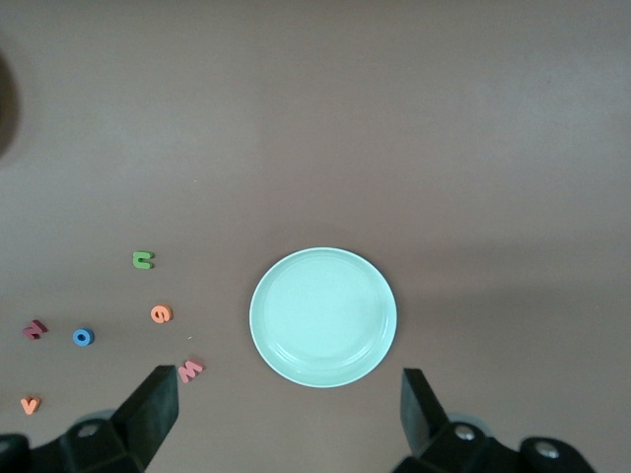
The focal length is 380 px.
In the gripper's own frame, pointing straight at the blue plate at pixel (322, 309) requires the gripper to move down.
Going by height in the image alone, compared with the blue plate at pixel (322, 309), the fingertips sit lower.
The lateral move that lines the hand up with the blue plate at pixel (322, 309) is 2 cm right.
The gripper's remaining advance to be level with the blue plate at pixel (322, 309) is 36 cm.
